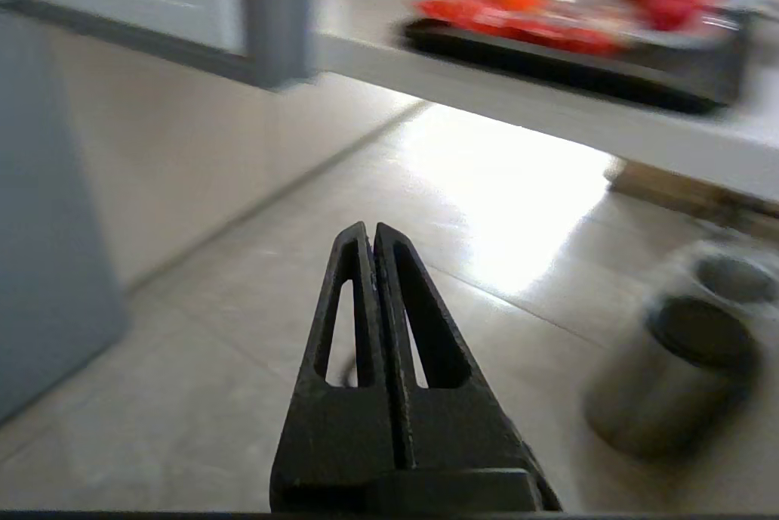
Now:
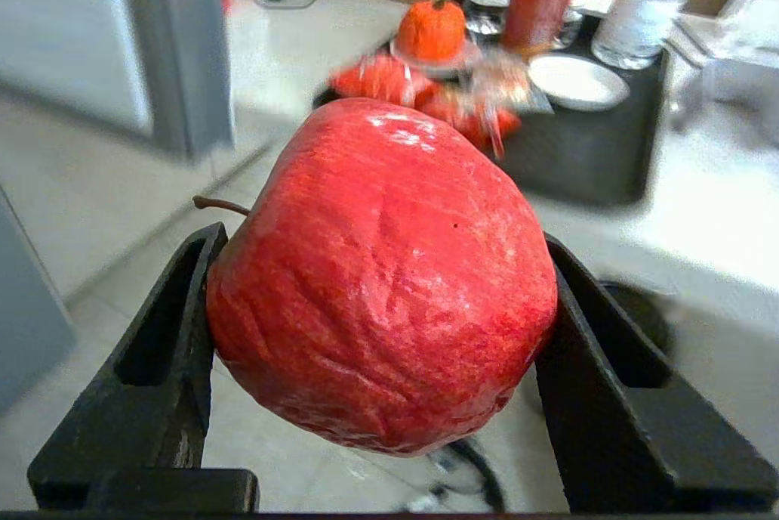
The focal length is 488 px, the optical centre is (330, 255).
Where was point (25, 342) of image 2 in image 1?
[84, 322]
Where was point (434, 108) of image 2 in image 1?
[515, 28]
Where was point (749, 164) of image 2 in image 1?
out of view
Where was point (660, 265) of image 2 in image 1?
[770, 166]
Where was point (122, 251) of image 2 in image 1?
[181, 250]
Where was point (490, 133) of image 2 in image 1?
[575, 46]
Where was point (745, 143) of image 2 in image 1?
out of view
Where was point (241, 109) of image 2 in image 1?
[321, 42]
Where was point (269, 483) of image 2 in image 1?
hidden
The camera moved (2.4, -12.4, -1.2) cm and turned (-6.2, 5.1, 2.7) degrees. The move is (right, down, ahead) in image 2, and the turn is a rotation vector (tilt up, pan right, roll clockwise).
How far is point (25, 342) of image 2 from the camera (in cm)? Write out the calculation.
Match in image 1: (84, 322)
Lens distortion: small
With the camera's turn undone = (84, 322) rotated by (6.2, -5.1, -2.7) degrees = (32, 284)
Shift in y = 284 - 342 = -58 px
Pixels from centre = 284 - 255 = 29 px
Depth = (focal length · move down - pixels from centre · move ahead) / shift = (488 · (-12.4) - 29 · (-1.2)) / (-58) = (-6051.2 - (-34.8)) / (-58) = -6016.4 / (-58) = 103.7 cm
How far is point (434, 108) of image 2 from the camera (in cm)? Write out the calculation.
Match in image 1: (515, 28)
Lens distortion: small
With the camera's turn undone = (515, 28) rotated by (6.2, -5.1, -2.7) degrees = (464, -40)
Shift in y = -40 - 108 = -148 px
Pixels from centre = -40 - 255 = -295 px
Depth = (focal length · move down - pixels from centre · move ahead) / shift = (488 · (-12.4) - (-295) · (-1.2)) / (-148) = (-6051.2 - 354) / (-148) = -6405.2 / (-148) = 43.3 cm
